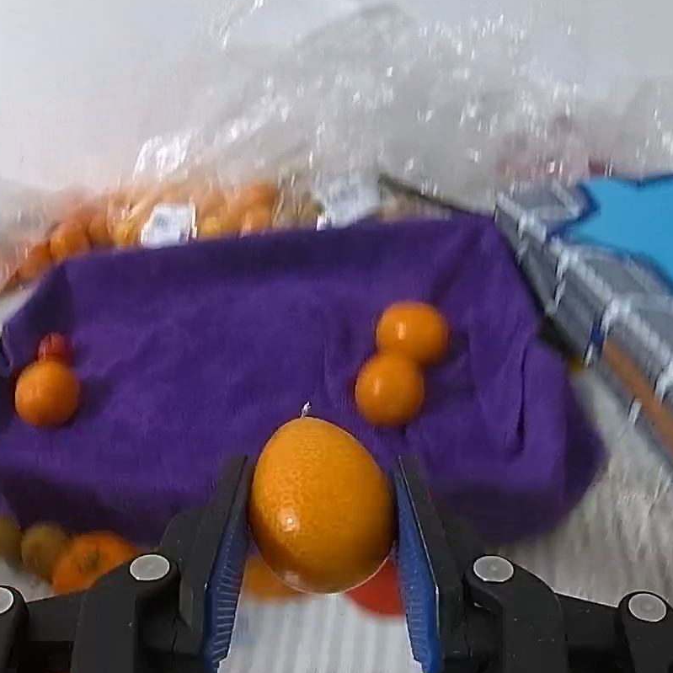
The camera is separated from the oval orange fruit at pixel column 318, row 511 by 3.9 inches.
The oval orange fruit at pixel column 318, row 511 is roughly 1.2 inches across.
